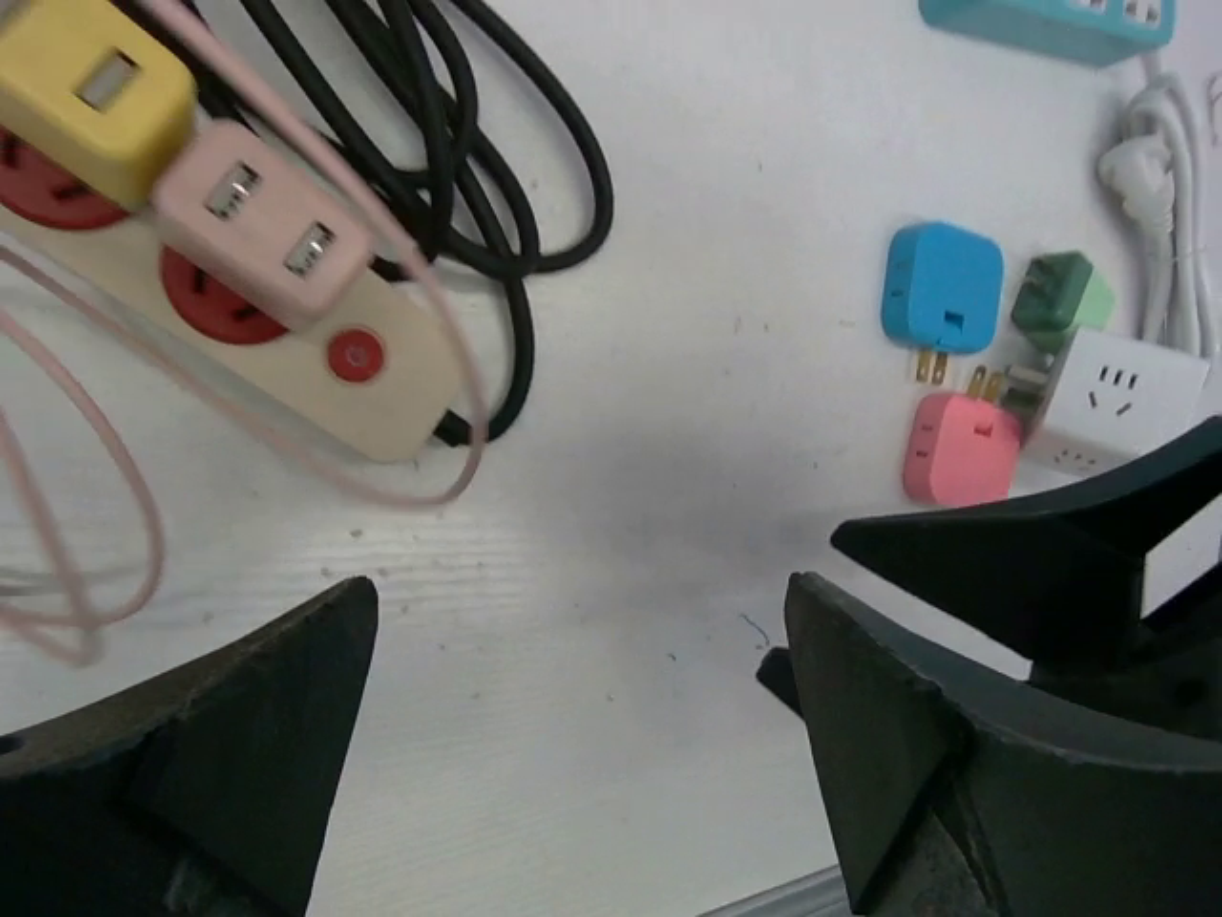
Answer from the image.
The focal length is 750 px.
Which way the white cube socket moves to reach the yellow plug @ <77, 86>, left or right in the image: left.
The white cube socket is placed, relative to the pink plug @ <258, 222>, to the right in this shot.
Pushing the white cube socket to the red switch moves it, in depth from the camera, closer
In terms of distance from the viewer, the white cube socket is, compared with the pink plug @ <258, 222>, farther.
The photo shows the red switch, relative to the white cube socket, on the left.
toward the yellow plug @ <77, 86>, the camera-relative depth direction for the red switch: closer
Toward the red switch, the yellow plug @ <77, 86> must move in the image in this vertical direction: down.
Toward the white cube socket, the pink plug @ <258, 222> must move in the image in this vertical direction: down.
